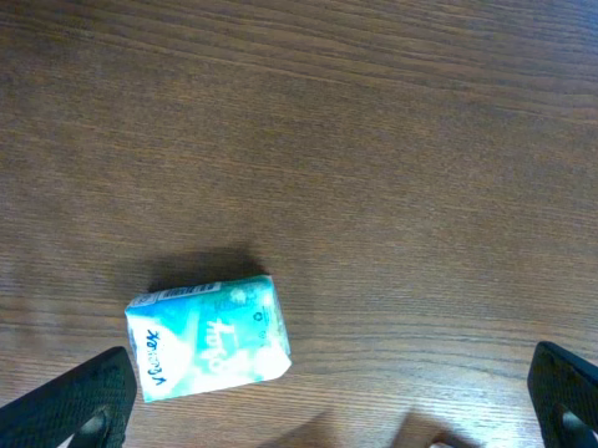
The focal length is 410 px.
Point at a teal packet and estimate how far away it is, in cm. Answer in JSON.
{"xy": [207, 334], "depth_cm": 20.1}
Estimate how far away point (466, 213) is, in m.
0.24
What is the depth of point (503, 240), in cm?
24.2
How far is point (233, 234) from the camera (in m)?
0.23
